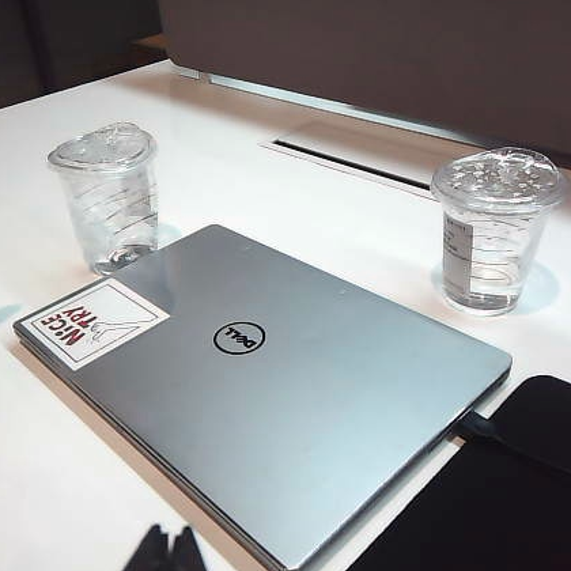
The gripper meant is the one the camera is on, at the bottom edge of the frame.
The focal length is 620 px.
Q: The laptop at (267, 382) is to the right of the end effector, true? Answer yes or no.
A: Yes
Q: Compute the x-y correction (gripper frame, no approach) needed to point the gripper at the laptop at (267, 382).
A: 2.8 cm to the right; 18.7 cm down
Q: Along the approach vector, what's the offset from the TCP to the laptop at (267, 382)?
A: About 28.1 cm
